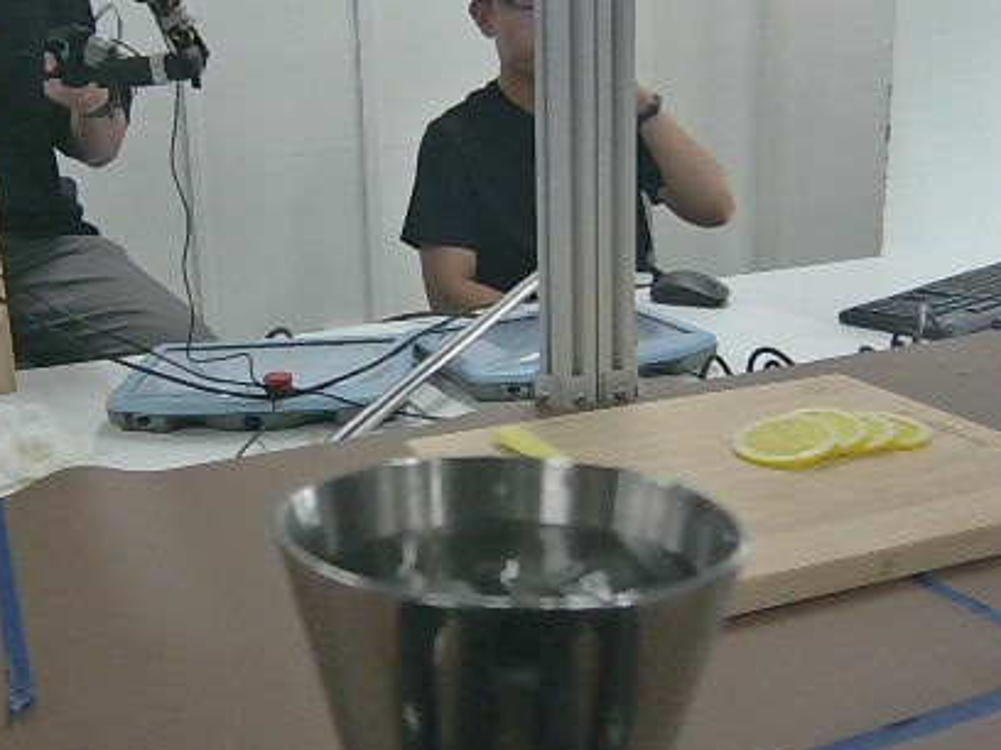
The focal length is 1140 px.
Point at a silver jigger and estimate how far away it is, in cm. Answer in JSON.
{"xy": [509, 613], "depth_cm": 12.5}
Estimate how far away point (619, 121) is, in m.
0.749
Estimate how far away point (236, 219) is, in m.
2.670
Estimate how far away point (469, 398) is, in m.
1.171
